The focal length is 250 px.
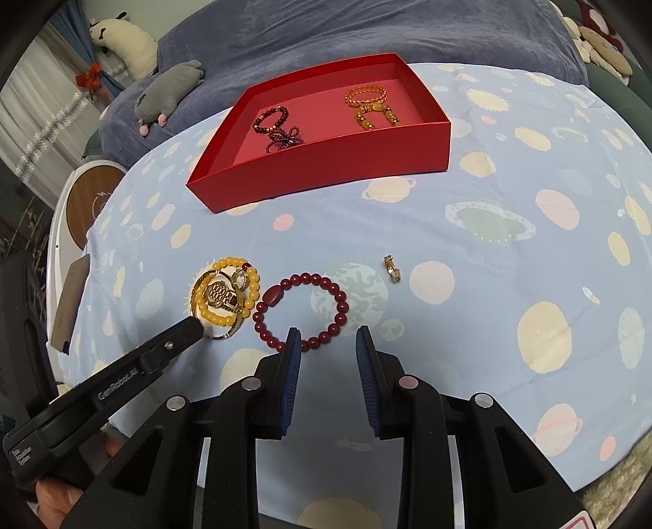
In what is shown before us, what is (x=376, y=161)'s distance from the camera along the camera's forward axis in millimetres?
186

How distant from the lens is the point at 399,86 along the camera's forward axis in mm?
275

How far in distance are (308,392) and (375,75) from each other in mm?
407

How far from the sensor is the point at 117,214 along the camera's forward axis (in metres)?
0.382

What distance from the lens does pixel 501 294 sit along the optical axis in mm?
132

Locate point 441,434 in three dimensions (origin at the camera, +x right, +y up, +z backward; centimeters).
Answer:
(3.1, -4.3, -5.3)

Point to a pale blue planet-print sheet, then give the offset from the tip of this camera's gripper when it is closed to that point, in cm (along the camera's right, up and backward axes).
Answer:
(489,195), offset (12.7, 9.9, -3.5)

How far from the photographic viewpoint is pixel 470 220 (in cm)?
16.0

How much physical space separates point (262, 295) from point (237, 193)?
10.7 centimetres

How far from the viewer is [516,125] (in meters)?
0.190

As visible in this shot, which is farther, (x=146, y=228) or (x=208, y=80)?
(x=208, y=80)

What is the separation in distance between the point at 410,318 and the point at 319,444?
9.5 cm

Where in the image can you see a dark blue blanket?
[326, 36]

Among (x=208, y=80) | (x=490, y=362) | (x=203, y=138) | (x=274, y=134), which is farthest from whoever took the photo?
(x=208, y=80)

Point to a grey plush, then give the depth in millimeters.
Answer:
(171, 92), 755 millimeters

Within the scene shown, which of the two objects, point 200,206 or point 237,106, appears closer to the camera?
point 200,206

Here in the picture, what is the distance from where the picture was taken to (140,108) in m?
0.715

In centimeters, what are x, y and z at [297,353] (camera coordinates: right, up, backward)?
(-1.3, -3.4, -10.6)

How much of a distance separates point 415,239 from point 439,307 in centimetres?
5.2

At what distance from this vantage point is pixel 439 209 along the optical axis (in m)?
0.171
